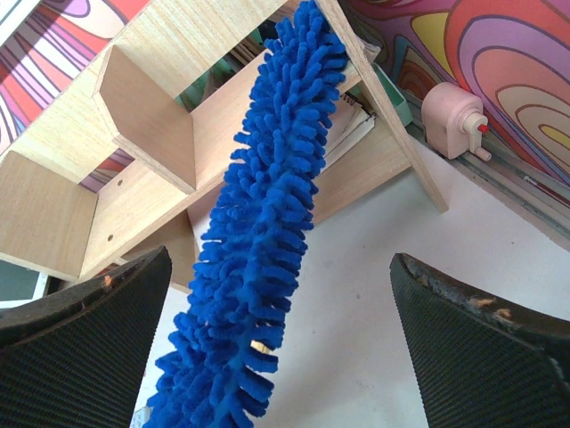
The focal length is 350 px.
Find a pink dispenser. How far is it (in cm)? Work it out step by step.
Pixel: (454, 120)
Opposite edges: (452, 84), (457, 156)
Size in pixels = sqrt((457 - 452)^2 + (156 - 84)^2) = 72 px
True size ≈ 9.6 cm
Depth = focal length * true size / size in pixels = 350 * 9.6 / 72 = 46.7 cm
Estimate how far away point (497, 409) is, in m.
0.077
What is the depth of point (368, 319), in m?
0.441
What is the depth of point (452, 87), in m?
0.457
